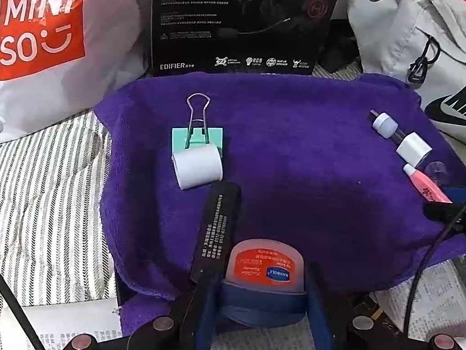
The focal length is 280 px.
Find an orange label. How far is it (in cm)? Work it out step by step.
Pixel: (262, 266)
Opposite edges: (235, 260), (292, 272)
Apparent size = √((292 - 235)² + (272 - 260)²) = 58 px
Real size ≈ 2.5 cm
Distance from the camera = focal length × real size / apparent size = 280 × 2.5 / 58 = 12.1 cm
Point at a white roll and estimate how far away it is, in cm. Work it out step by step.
Pixel: (197, 166)
Opposite edges: (175, 171), (220, 159)
Apparent size = √((220 - 175)² + (171 - 159)²) = 47 px
Real size ≈ 3.3 cm
Distance from the camera = focal length × real size / apparent size = 280 × 3.3 / 47 = 19.7 cm
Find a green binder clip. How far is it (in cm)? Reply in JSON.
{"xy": [181, 137], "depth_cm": 20.9}
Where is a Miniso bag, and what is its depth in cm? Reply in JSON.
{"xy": [76, 33], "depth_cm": 14.9}
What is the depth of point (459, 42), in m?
0.257
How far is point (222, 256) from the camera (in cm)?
16.7
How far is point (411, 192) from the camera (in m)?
0.247
